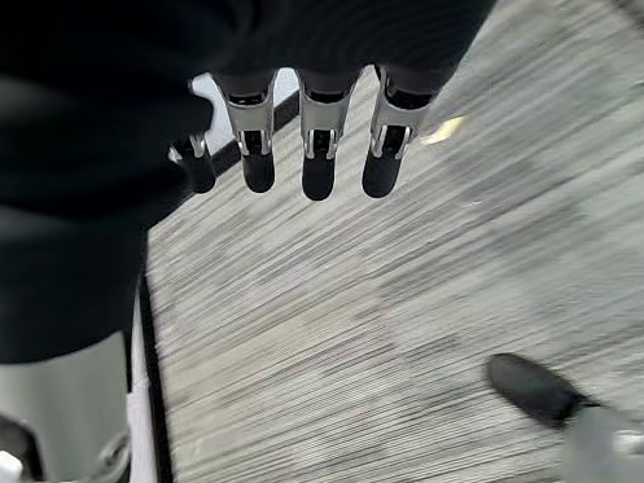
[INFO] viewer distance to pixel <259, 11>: 7 centimeters
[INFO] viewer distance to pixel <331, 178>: 20 centimeters
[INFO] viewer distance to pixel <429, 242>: 68 centimeters
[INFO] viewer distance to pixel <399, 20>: 8 centimeters
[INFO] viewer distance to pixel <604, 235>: 59 centimeters
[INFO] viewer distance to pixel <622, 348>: 53 centimeters
